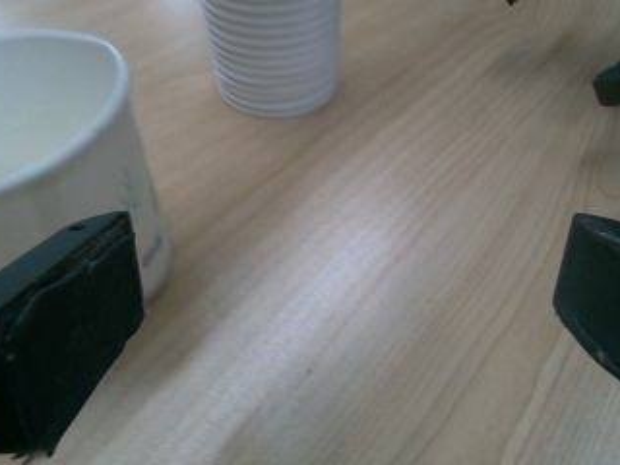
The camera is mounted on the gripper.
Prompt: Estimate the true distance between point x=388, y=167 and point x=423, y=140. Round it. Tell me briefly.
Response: Around 0.03 m, point to point.

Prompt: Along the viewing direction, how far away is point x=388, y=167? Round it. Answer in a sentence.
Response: Its depth is about 0.21 m.

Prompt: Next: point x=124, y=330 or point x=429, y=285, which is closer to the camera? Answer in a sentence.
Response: Point x=124, y=330 is the nearer one.

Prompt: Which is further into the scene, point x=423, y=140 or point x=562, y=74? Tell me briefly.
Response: Point x=562, y=74.

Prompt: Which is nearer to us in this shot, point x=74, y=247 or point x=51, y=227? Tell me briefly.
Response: Should be point x=74, y=247.

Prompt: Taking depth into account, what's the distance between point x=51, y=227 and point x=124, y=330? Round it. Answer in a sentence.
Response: That's roughly 0.05 m.

